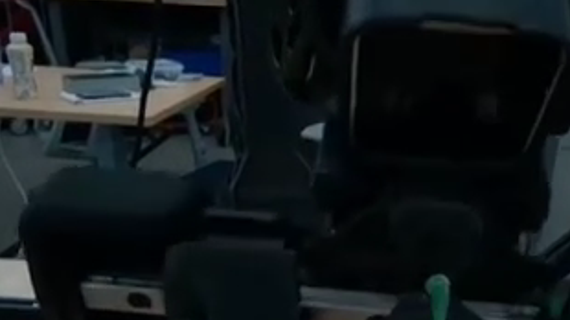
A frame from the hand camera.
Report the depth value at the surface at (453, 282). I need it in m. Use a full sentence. From where the picture was taken, the surface at (453, 282) is about 0.149 m away.
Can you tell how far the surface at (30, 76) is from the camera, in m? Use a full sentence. The distance from the camera to the surface at (30, 76) comes out to 1.991 m.
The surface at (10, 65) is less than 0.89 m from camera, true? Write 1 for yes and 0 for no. 0
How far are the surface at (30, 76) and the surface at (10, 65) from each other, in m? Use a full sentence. Going straight from the surface at (30, 76) to the surface at (10, 65) covers 0.065 m.
